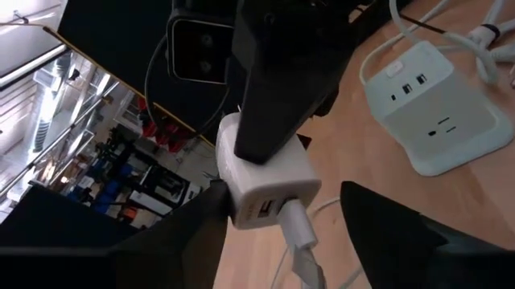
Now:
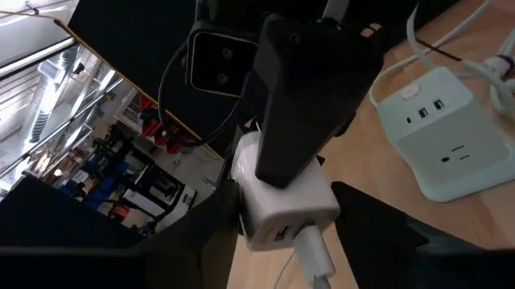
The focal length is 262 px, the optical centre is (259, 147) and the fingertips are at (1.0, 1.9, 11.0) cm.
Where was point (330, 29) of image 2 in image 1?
[304, 6]
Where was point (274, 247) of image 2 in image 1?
[260, 225]
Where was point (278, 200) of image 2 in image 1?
[258, 175]
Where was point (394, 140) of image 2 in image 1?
[381, 118]
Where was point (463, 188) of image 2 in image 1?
[452, 160]
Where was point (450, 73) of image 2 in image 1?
[432, 47]
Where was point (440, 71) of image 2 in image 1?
[422, 46]
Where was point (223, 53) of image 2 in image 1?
[203, 40]
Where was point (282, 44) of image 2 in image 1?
[258, 25]
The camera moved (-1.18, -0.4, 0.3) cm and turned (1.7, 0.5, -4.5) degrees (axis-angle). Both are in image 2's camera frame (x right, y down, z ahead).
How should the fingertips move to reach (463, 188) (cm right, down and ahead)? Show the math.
Same point in image 1: (452, 160)
Lens distortion: small
Corrected for the turn = (452, 160) rotated by (-1.7, -0.5, 4.5) degrees = (447, 183)
Disparity in x = 447 - 463 = -16 px
Pixels from centre = 447 - 259 = 188 px
Depth = (focal length · move right - pixels from centre · move ahead) / disparity = (262 · (-1.18) - 188 · 0.3) / (-16) = (-309.16 - 56.4) / (-16) = -365.56 / (-16) = 22.8 cm
Right of the camera ≈ 18.0 cm
Down from the camera ≈ 3.6 cm
Offset = (right, down, depth) - fingertips = (18.0, 3.6, 22.8) - (1.0, 1.9, 11.0) = (17.0, 1.7, 11.8) cm
Would closing now pinch that exact spot? no
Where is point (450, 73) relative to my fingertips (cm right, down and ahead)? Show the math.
Same point in image 1: (432, 47)
Lens distortion: small
Corrected for the turn = (432, 47) rotated by (-1.7, -0.5, 4.5) degrees = (434, 70)
Disparity in x = 434 - 450 = -16 px
Pixels from centre = 434 - 259 = 175 px
Depth = (focal length · move right - pixels from centre · move ahead) / disparity = (262 · (-1.18) - 175 · 0.3) / (-16) = (-309.16 - 52.5) / (-16) = -361.66 / (-16) = 22.6 cm
Right of the camera ≈ 16.7 cm
Down from the camera ≈ -6.5 cm
Offset = (right, down, depth) - fingertips = (16.7, -6.5, 22.6) - (1.0, 1.9, 11.0) = (15.7, -8.4, 11.6) cm
Would closing now pinch that exact spot? no
